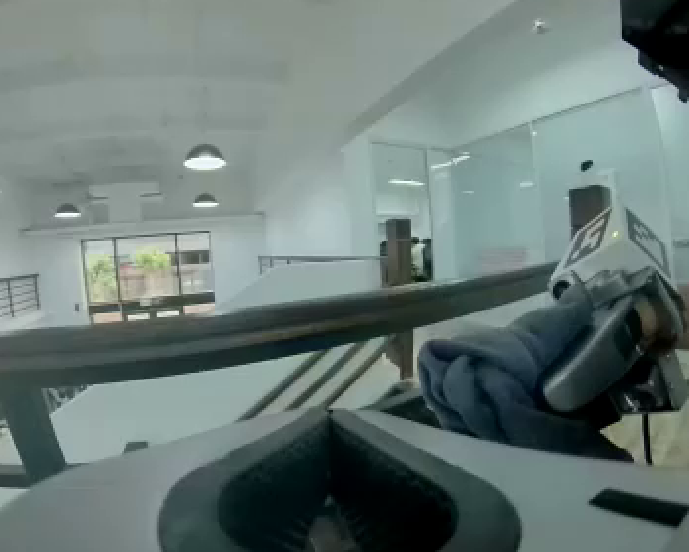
The spot at pixel column 56, row 255 has a depth from the camera of 5.51 m.
The handrail at pixel column 148, row 344 is at a depth of 0.34 m.
Measured in 3D, the distance from the handrail at pixel column 148, row 344 to the cloth at pixel column 493, row 379 is 0.39 m.
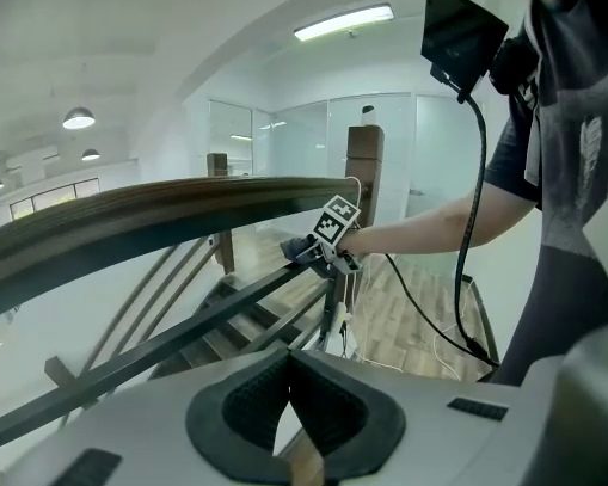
The rail at pixel column 143, row 217 has a depth from the camera of 0.15 m.
The cloth at pixel column 294, row 248 is at a depth of 0.48 m.
Measured in 3D, the distance from the spot at pixel column 366, row 338 to the rail at pixel column 143, row 217 is 1.43 m.
